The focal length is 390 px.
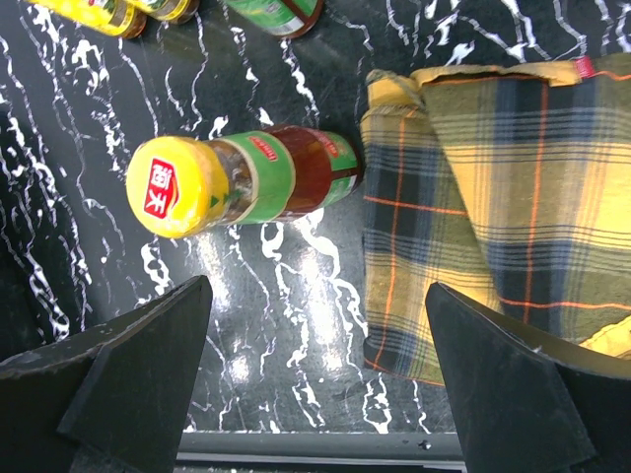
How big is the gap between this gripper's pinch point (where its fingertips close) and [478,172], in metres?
0.133

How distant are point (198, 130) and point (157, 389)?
267 millimetres

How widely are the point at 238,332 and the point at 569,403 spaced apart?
1.053ft

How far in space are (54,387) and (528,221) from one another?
0.760 ft

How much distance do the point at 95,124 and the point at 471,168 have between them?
33.3cm

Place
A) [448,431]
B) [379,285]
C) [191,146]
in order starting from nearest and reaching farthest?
[191,146], [379,285], [448,431]

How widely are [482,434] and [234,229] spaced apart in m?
0.270

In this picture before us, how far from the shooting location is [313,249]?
317 mm

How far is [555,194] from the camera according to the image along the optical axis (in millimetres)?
217

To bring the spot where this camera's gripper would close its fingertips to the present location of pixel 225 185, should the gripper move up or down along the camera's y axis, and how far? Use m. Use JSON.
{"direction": "up", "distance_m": 0.037}

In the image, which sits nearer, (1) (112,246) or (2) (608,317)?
(2) (608,317)

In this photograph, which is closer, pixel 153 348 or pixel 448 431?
pixel 153 348

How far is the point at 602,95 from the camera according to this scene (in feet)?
0.652

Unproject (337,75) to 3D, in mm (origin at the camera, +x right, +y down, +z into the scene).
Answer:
(13, -121, 282)

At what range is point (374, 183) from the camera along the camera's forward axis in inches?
10.51

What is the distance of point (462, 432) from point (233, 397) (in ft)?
1.013

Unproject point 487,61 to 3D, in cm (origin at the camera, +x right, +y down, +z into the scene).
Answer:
(11.0, -11.8, 25.1)

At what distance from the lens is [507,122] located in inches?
8.38

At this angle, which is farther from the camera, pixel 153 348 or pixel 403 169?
pixel 403 169

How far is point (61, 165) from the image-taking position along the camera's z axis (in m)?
0.379

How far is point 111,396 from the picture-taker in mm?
80

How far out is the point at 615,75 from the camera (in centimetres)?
20.2

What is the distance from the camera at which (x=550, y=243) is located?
225mm

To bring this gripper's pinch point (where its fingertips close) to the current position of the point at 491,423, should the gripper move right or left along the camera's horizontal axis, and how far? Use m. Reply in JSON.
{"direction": "right", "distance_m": 0.044}

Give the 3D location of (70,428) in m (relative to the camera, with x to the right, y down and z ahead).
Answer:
(-0.043, 0.033, 0.067)

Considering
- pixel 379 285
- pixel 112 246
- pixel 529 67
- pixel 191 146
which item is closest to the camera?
pixel 191 146

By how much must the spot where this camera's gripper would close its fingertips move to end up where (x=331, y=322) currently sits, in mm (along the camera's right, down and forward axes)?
(12, 50, 177)
